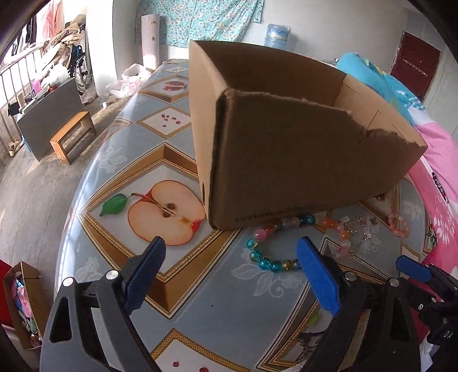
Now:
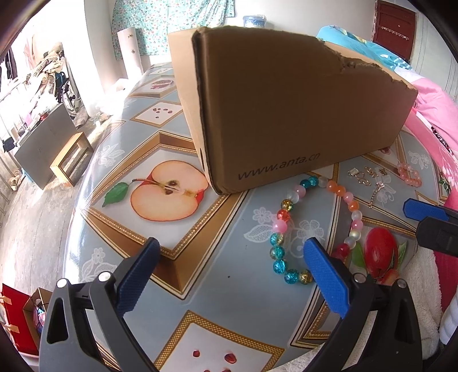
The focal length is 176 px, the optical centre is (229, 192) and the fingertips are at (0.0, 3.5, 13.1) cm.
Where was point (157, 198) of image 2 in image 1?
[154, 218]
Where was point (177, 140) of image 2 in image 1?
[181, 158]
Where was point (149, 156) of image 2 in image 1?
[151, 170]
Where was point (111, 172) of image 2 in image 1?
[112, 180]
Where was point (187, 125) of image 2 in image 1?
[193, 145]
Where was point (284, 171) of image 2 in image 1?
[278, 216]
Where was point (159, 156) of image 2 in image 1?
[161, 172]
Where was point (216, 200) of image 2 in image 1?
[210, 233]
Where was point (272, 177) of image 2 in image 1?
[266, 220]
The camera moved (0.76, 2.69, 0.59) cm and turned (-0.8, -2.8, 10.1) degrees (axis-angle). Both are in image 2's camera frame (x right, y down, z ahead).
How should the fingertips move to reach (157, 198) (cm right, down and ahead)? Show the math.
Match in image 1: (154, 218)
Lens distortion: too large to triangulate
Depth by eye ≈ 13.8 cm
Right of the camera ≈ -5.9 cm
Down from the camera ≈ 0.5 cm
Offset = (right, down, depth) - fingertips = (-5.9, 0.5, 13.8) - (0.0, 3.5, 13.1) = (-5.9, -3.0, 0.7) cm
If I closed now, would that point be between the fingertips? no
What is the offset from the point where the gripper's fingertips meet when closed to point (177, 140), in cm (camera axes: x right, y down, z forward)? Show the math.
Match in image 1: (181, 158)
Lens distortion: too large to triangulate
Depth by eye ≈ 18.3 cm
Right of the camera ≈ -5.7 cm
Down from the camera ≈ -5.8 cm
Offset = (right, down, depth) - fingertips = (-5.7, -5.8, 18.3) - (0.0, 3.5, 13.1) = (-5.7, -9.3, 5.2) cm
If I closed now, would that point be between the fingertips? no
